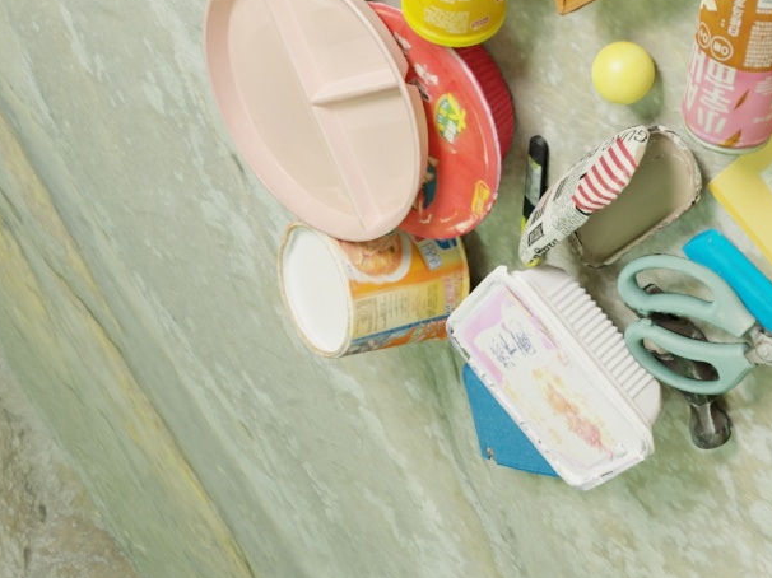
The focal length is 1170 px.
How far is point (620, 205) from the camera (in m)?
0.763
